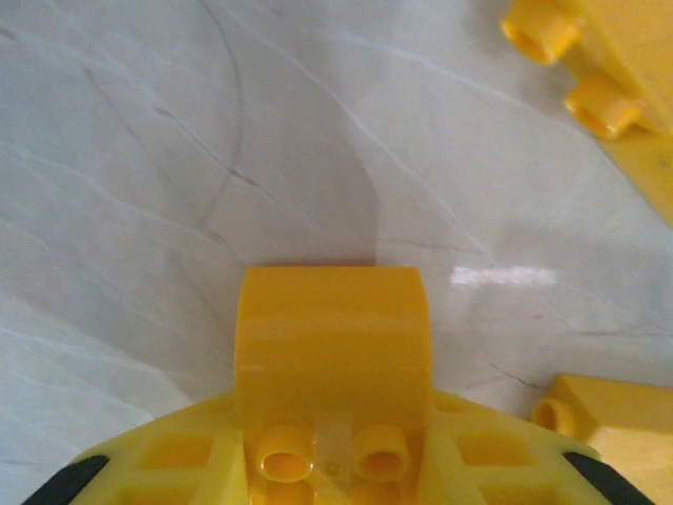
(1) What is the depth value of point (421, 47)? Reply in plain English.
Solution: Along the camera's viewing axis, point (421, 47) is 62 millimetres out.
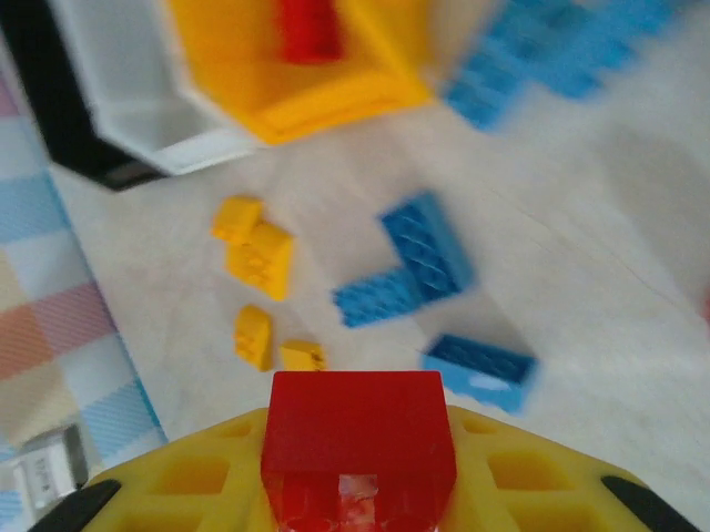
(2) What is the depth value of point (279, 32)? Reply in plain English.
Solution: Along the camera's viewing axis, point (279, 32) is 276 millimetres out.
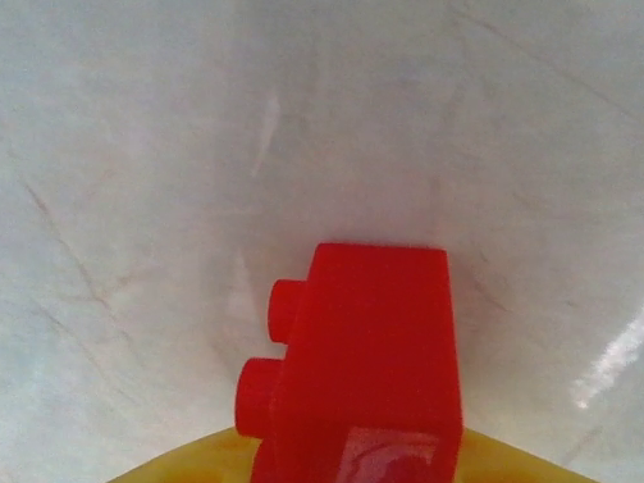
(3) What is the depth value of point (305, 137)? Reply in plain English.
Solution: Along the camera's viewing axis, point (305, 137) is 68 millimetres out.
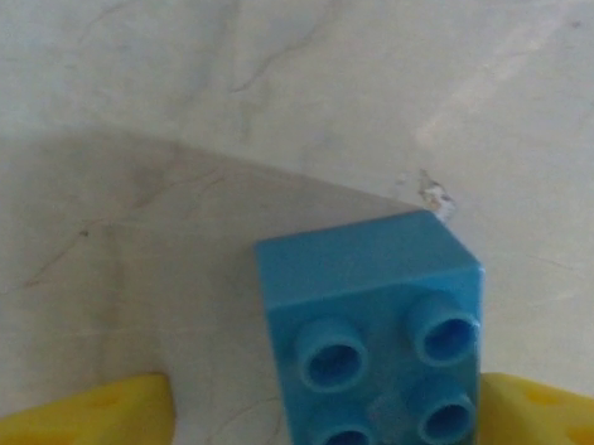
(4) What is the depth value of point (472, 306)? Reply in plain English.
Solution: Along the camera's viewing axis, point (472, 306) is 71 millimetres out.
